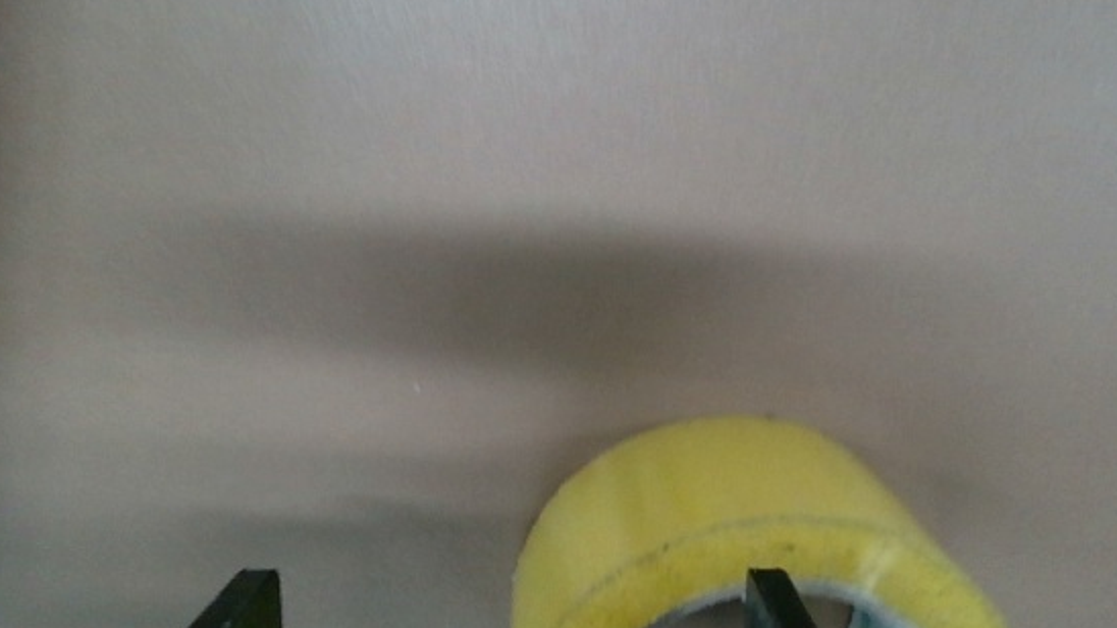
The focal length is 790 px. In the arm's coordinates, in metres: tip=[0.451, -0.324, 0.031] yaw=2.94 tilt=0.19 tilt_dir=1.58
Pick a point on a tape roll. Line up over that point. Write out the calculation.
Tape roll: at (651, 535)
Going straight down, the gripper lands at: (517, 497)
Error right in the picture ~ 0.028 m
Error up in the picture ~ 0.015 m, ignoring height (the point only appears below the landing spot because of the viewpoint)
Picture right, in the arm's axes = (cos(yaw), sin(yaw)) = (cos(2.94), sin(2.94)) = (-0.980, 0.200)
Picture up, in the arm's axes = (-sin(yaw), cos(yaw)) = (-0.200, -0.980)
Move = error right * picture right + error up * picture up = 0.028 * (-0.980, 0.200) + 0.015 * (-0.200, -0.980) = (-0.030, -0.009) m
Goal = tip + move = (0.451, -0.324) + (-0.030, -0.009) = (0.421, -0.333) m
Distance to move = sqrt((-0.030)**2 + (-0.009)**2) = 0.031 m
Lined up already (within 0.02 m)? 0.031 >= 0.02, so no
